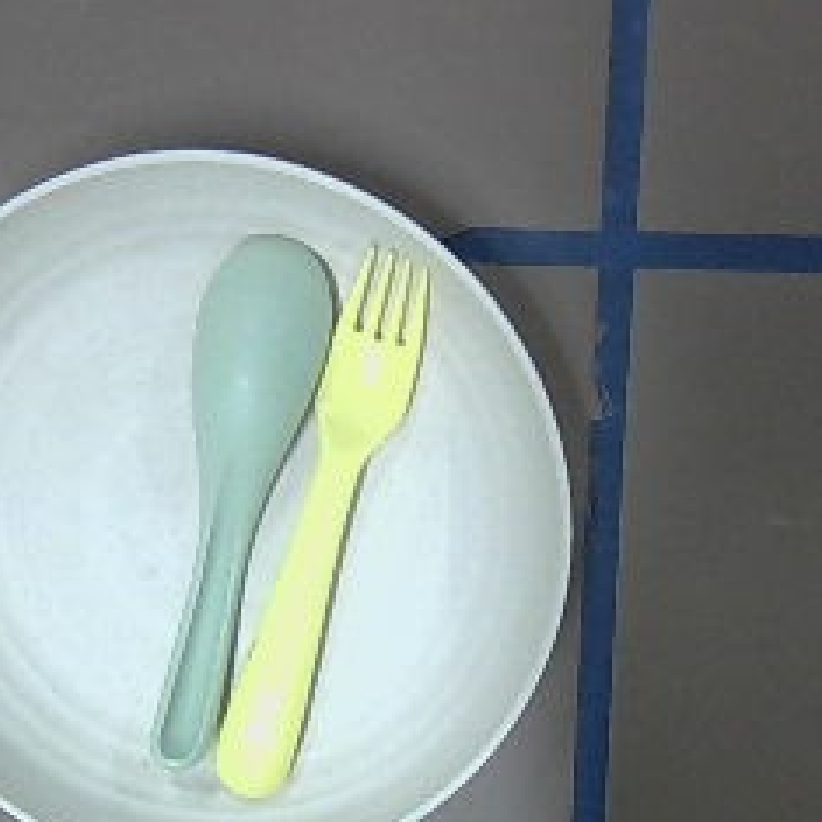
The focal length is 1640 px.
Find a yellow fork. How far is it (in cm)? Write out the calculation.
Position in the image: (369, 369)
Endpoints: (248, 797), (403, 256)
Size in the image = √((403 - 248)² + (797 - 256)²) = 563 px
True size ≈ 15.6 cm
Depth = focal length × true size / size in the image = 1640 × 15.6 / 563 = 45.4 cm
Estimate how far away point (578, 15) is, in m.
0.427
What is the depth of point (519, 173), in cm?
43.7
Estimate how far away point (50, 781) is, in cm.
46.8
